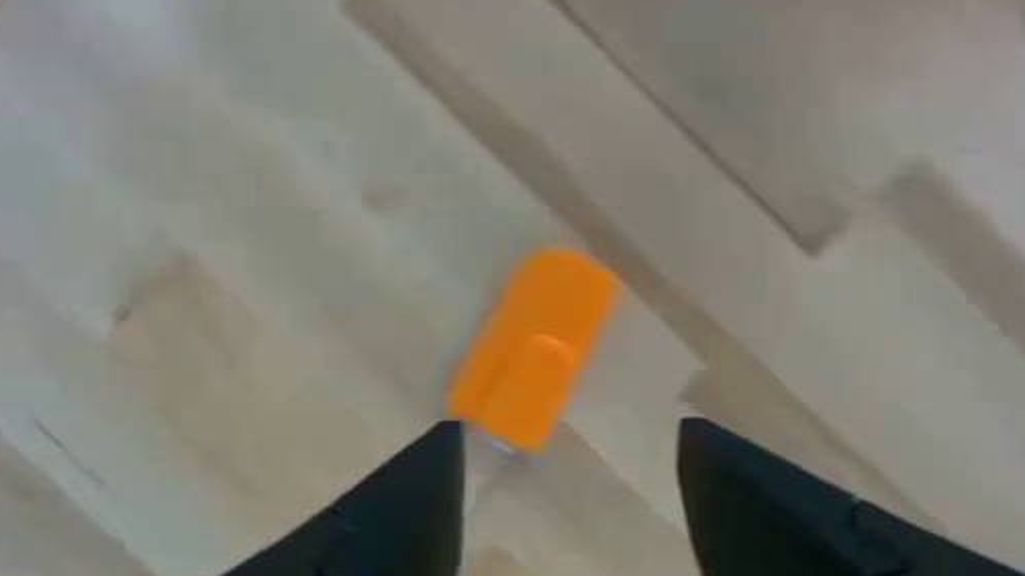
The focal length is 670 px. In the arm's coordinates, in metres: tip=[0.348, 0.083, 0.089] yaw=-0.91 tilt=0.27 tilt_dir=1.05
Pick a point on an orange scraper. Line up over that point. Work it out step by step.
Orange scraper: at (531, 352)
Where the gripper would land: (589, 365)
Error right in the picture ≈ -0.018 m
Error up in the picture ≈ 0.005 m
Picture right, in the arm's axes = (cos(yaw), sin(yaw)) = (cos(-0.91), sin(-0.91)) = (0.614, -0.790)
Picture up, in the arm's axes = (-sin(yaw), cos(yaw)) = (0.790, 0.614)
Move = error right × picture right + error up × picture up = -0.018 × (0.614, -0.790) + 0.005 × (0.790, 0.614) = (-0.007, 0.017) m
Goal = tip + move = (0.348, 0.083) + (-0.007, 0.017) = (0.341, 0.100) m
Length of the move = √((-0.007)² + 0.017²) = 0.018 m
Lined up to begin with (within 0.02 m)? 0.018 < 0.02, so yes
